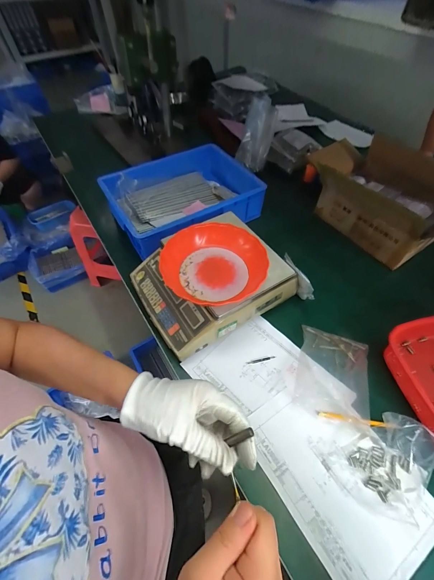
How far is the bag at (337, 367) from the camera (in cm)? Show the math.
Edges: (313, 328), (313, 413)
Actual size: about 18.0 cm
Size in the image = 413 - 328 = 85 px
Focal length: about 260 px
Distance from the camera = focal length * actual size / size in the image = 260 * 18.0 / 85 = 55.1 cm
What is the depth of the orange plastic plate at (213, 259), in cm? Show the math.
Edges: (158, 264), (269, 264)
Actual size: about 23.7 cm
Size in the image = 269 - 158 = 111 px
Distance from the camera = focal length * actual size / size in the image = 260 * 23.7 / 111 = 55.5 cm
